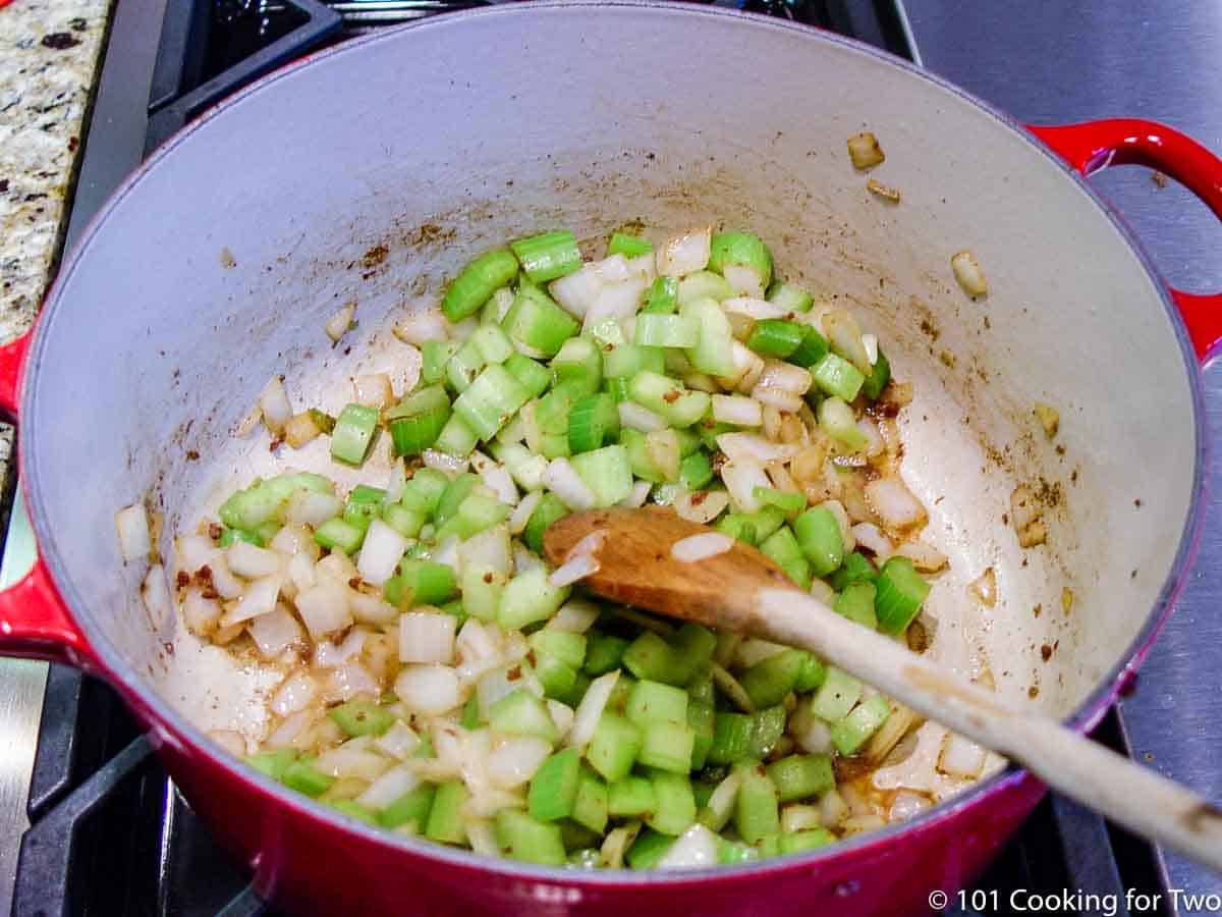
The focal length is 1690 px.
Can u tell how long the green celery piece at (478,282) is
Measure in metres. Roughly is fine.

Looks like 0.02 m.

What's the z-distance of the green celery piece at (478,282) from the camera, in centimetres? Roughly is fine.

I'd say 41 cm.

